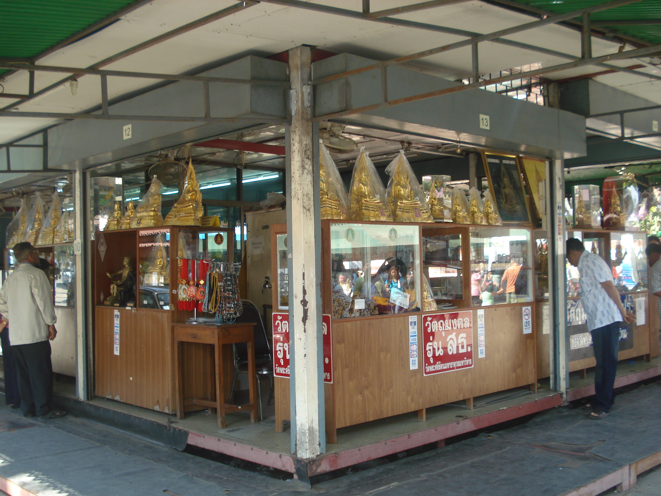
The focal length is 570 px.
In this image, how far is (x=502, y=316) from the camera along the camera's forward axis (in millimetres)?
6273

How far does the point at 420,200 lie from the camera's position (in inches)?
227

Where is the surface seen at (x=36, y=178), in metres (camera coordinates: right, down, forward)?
(-3.95, -0.93, 7.72)

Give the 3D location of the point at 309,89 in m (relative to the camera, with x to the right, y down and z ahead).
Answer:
(-0.17, -1.27, 4.57)

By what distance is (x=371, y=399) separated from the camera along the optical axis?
16.5 feet

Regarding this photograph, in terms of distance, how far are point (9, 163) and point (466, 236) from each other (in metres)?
5.86

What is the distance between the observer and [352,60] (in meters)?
4.52

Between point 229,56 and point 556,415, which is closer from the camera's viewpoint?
point 229,56

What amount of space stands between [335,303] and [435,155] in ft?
18.6

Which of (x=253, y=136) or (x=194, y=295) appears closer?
(x=194, y=295)

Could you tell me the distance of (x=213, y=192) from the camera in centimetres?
940

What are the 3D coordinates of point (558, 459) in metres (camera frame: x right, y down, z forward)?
(1.95, 1.80, 4.89)

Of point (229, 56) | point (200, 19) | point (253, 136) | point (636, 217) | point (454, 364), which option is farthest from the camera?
point (636, 217)

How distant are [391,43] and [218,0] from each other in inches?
60.9

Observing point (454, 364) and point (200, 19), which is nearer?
point (200, 19)

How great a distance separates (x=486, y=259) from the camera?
6.41 metres

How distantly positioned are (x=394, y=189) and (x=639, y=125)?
3975 millimetres

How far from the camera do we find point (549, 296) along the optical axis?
6703mm

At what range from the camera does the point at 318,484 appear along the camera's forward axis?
450 centimetres

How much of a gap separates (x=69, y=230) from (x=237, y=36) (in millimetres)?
4893

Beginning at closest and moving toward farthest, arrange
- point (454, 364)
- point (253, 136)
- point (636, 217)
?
1. point (454, 364)
2. point (253, 136)
3. point (636, 217)

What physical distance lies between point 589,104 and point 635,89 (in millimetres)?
995

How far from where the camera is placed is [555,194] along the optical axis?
6.79m
